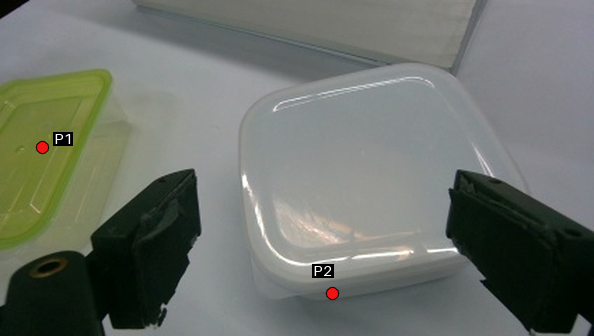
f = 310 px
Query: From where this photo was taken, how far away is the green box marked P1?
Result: 8.6 inches.
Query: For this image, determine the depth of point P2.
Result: 6.9 inches.
